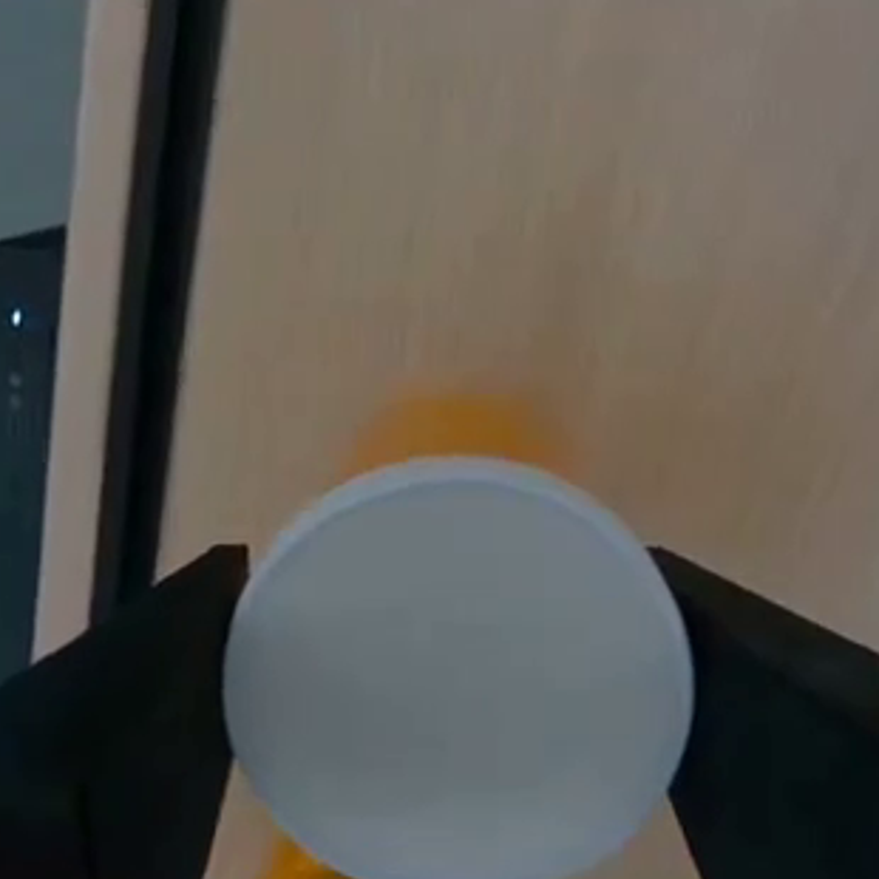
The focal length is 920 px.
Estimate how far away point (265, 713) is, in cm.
8.5
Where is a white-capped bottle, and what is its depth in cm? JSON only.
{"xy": [463, 681], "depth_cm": 8.3}
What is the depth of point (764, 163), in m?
0.141
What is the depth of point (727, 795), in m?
0.083
